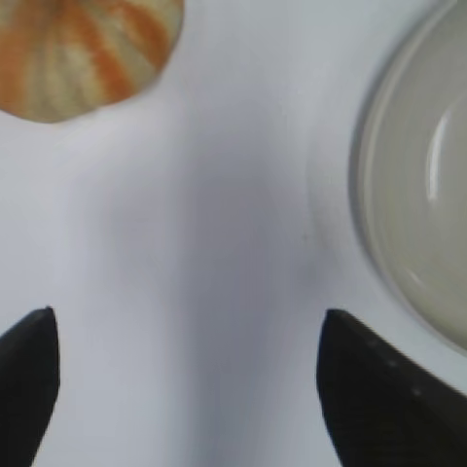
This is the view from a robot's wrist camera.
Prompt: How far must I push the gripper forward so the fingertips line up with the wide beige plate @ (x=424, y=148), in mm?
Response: 138 millimetres more.

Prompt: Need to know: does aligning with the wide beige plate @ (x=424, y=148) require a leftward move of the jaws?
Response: No.

